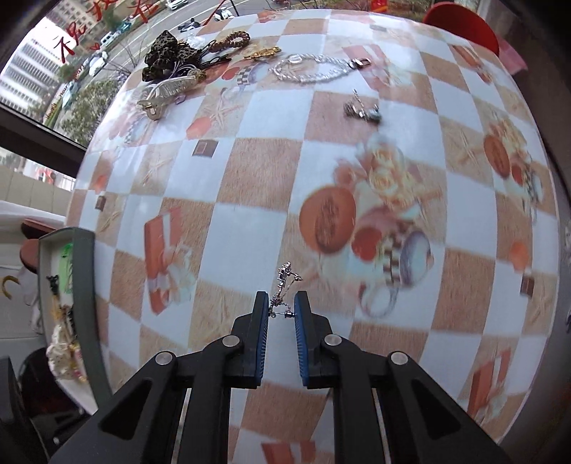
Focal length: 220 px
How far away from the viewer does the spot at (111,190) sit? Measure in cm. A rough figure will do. About 22 cm.
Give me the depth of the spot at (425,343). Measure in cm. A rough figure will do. About 13 cm.
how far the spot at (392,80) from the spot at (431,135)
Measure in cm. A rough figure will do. About 8 cm.
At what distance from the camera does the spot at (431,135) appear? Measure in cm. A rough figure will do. About 15 cm.
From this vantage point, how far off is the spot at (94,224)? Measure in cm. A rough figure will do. About 22 cm.
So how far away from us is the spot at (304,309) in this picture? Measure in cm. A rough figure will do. About 10 cm.
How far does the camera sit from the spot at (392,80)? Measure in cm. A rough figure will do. About 16 cm.
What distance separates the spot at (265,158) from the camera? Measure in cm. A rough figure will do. About 18 cm.
